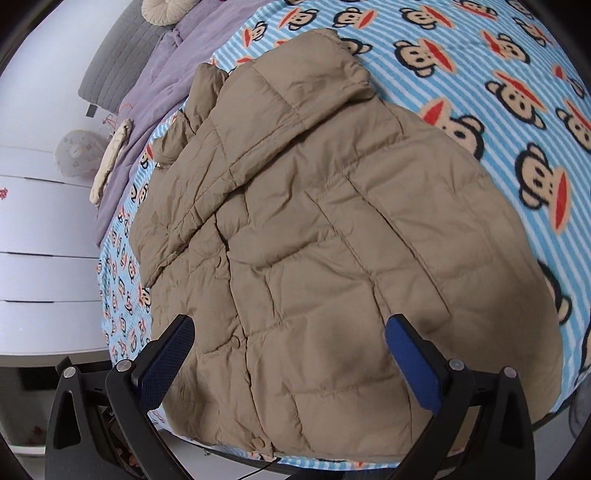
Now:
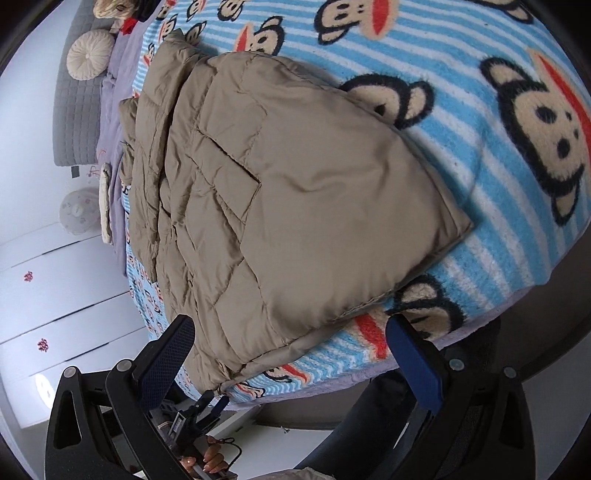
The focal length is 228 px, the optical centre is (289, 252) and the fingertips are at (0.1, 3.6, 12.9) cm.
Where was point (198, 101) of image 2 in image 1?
[365, 147]
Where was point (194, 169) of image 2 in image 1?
[324, 225]
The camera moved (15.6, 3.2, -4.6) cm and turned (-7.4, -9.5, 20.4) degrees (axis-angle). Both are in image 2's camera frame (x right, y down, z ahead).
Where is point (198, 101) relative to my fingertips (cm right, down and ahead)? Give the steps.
In image 1: (365, 147)
Lens distortion: too large to triangulate
Estimated depth: about 19.8 cm
Right of the camera: about -10.1 cm
Down from the camera: about -16.8 cm
Offset = (right, down, depth) - fingertips = (-10.1, -16.8, 19.8) - (0.1, 3.6, 12.9) = (-10.2, -20.4, 6.9) cm
Between the fingers? no
